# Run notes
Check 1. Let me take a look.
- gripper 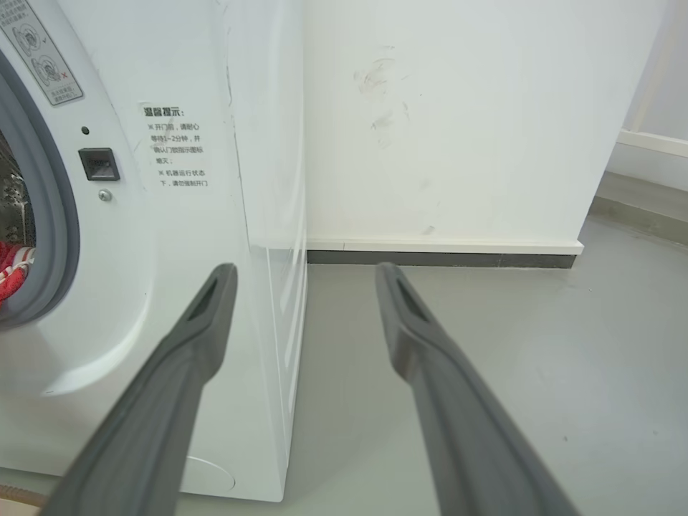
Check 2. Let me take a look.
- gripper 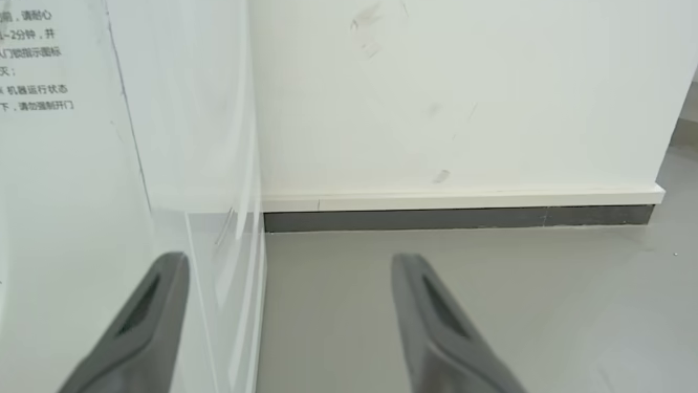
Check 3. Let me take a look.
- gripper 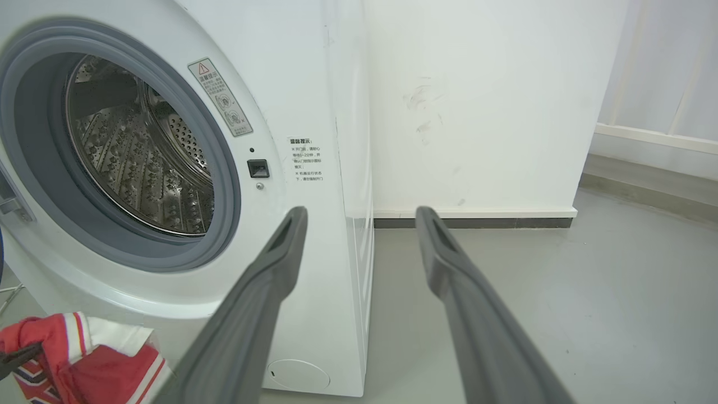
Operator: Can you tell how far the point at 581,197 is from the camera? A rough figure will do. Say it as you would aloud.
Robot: One thousand one hundred twelve millimetres.
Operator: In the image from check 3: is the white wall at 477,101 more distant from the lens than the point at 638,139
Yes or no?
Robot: No.
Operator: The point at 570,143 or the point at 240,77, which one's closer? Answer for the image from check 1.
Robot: The point at 240,77.
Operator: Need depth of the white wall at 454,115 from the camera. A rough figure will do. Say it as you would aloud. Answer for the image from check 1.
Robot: Seven hundred sixty-one millimetres.
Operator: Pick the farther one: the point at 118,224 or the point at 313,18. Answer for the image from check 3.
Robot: The point at 118,224.
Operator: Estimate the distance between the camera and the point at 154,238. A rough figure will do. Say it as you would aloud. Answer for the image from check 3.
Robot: Four hundred seventy-three millimetres.
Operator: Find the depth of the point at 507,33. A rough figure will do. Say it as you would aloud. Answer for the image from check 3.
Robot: Seven hundred eleven millimetres.
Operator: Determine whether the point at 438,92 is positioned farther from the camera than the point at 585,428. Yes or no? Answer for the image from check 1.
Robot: Yes.
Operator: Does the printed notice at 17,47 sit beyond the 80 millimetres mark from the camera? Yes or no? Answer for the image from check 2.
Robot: Yes.
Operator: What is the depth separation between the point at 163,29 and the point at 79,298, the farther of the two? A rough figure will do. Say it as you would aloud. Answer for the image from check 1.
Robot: One hundred twenty-one millimetres.
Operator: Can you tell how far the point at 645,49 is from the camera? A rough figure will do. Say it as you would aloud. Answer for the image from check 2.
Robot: Eight hundred twenty-five millimetres.
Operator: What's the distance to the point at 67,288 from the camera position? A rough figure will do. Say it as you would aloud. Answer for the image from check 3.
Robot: Four hundred forty-two millimetres.
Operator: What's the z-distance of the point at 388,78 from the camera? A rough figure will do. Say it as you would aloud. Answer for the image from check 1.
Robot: Seven hundred twenty-two millimetres.
